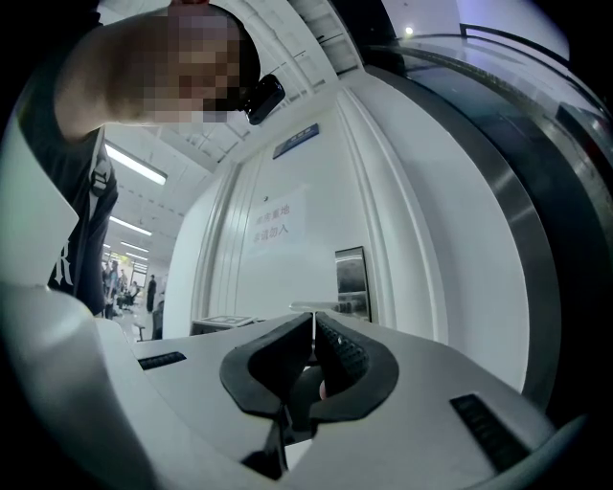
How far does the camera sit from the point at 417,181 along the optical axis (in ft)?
0.851

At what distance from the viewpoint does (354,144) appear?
40.6 cm

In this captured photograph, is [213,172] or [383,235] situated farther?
[213,172]

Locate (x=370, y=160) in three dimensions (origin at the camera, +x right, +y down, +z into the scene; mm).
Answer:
(164, -217, 339)

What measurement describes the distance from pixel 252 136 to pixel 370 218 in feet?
4.646

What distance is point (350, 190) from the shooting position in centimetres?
39.0

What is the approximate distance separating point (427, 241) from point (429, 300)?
9.6cm

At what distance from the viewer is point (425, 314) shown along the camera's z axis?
17.2cm

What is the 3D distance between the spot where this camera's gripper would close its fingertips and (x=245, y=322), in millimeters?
83

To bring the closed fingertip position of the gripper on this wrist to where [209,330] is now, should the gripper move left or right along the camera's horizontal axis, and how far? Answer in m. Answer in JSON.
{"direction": "left", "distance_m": 0.100}

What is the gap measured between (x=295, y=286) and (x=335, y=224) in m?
0.200

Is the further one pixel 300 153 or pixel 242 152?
pixel 242 152

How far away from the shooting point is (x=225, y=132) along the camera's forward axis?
3.929 feet

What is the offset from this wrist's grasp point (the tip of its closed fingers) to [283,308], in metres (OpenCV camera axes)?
(-0.064, 0.134, 0.272)

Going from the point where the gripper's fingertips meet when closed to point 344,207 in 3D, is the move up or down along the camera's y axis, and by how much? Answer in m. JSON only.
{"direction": "up", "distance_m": 0.147}

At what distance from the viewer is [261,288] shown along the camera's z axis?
0.442 meters

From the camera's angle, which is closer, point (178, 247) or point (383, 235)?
point (383, 235)

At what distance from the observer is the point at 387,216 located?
0.883ft

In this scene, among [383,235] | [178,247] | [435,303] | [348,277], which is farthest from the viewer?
[178,247]

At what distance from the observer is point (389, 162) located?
0.293m

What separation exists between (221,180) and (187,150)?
3.226 ft

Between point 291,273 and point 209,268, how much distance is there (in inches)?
20.50

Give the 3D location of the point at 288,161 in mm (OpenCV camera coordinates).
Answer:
(-93, -378, 625)

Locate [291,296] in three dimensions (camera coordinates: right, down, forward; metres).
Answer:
(-0.046, 0.148, 0.377)

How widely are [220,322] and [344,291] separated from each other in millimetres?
243

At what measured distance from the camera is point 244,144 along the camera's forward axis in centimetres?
114.5

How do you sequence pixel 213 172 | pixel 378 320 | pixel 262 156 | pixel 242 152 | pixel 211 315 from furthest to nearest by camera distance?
pixel 213 172
pixel 242 152
pixel 262 156
pixel 211 315
pixel 378 320
